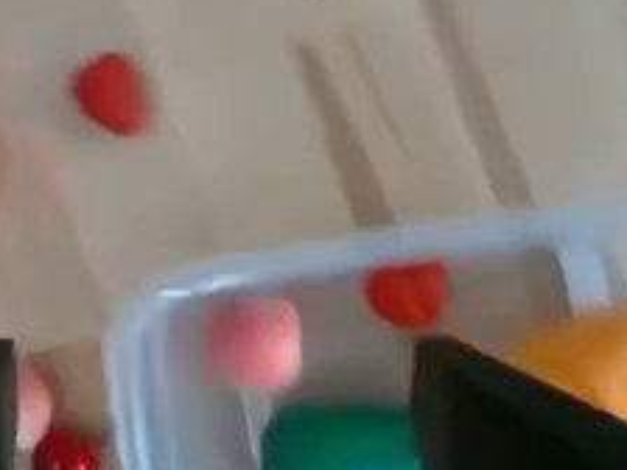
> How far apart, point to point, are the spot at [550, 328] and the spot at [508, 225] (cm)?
Roughly 3.8cm.
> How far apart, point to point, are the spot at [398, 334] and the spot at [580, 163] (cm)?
Roughly 7.8cm.
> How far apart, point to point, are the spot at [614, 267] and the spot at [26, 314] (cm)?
Roughly 19.4cm.
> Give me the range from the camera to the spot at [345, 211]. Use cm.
Roughly 30.7cm.
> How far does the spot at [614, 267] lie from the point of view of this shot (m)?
Roughly 0.308m.
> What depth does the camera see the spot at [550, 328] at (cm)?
Roughly 28.8cm.
